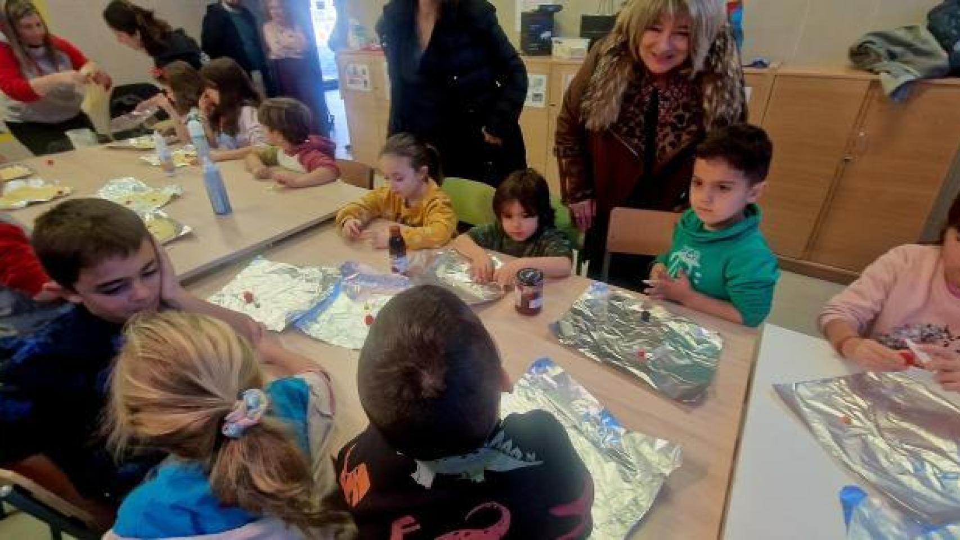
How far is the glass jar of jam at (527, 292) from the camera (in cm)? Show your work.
Edges: (530, 268), (527, 315)
Real span ≈ 13.1 cm
Span in the image = √((530 - 527)² + (315 - 268)²) = 47 px
Focal length ≈ 450 px
Distance = focal length × real span / span in the image = 450 × 13.1 / 47 = 125.4 cm
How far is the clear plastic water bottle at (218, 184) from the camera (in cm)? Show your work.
Edges: (208, 159), (225, 215)
Real span ≈ 22.8 cm
Span in the image = √((225 - 208)² + (215 - 159)²) = 59 px
Distance = focal length × real span / span in the image = 450 × 22.8 / 59 = 173.9 cm
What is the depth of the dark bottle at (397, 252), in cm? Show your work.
Edges: (394, 225), (401, 274)
Real span ≈ 16.1 cm
Span in the image = √((401 - 394)² + (274 - 225)²) = 49 px
Distance = focal length × real span / span in the image = 450 × 16.1 / 49 = 147.9 cm
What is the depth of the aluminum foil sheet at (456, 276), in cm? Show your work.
Edges: (409, 257), (504, 295)
Real span ≈ 32.3 cm
Span in the image = √((504 - 409)² + (295 - 257)²) = 102 px
Distance = focal length × real span / span in the image = 450 × 32.3 / 102 = 142.5 cm
